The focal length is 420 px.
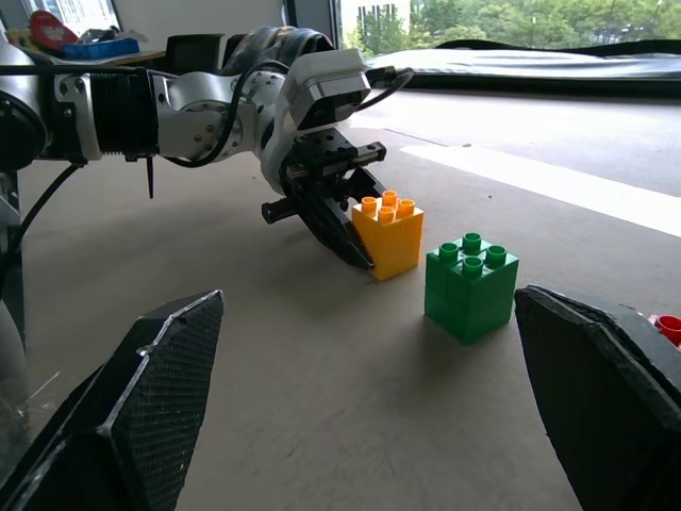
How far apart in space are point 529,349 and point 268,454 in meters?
0.121

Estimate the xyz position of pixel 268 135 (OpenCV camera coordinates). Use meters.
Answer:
(-0.050, -0.092, 0.326)

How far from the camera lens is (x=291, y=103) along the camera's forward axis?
27.8 centimetres

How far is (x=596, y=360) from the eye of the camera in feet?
0.223

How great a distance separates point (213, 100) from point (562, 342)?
0.308 m

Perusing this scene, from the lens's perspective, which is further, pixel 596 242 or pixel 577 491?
pixel 596 242

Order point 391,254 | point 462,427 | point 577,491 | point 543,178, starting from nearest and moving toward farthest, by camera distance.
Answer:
1. point 577,491
2. point 462,427
3. point 391,254
4. point 543,178

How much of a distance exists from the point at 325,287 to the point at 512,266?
0.111 m

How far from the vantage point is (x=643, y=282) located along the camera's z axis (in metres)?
0.234

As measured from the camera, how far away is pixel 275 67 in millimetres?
347

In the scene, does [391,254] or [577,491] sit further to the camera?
[391,254]

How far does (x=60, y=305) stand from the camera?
0.281 meters

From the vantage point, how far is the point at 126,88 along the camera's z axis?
29.9 centimetres

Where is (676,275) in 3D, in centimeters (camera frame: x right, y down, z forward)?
(19.5, 1.2, 23.6)

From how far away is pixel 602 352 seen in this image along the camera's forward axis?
0.218 ft

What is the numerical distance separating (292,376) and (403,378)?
54 mm

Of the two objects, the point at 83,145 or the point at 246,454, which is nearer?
the point at 246,454

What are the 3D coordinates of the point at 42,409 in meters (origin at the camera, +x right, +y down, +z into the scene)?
(-0.147, 0.078, 0.209)

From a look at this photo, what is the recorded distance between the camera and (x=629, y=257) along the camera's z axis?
255 millimetres

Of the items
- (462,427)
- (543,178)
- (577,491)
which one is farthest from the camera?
(543,178)

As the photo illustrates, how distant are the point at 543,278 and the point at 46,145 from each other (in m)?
0.338

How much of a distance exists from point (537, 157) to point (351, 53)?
0.232 metres

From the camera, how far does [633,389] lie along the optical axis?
0.061m
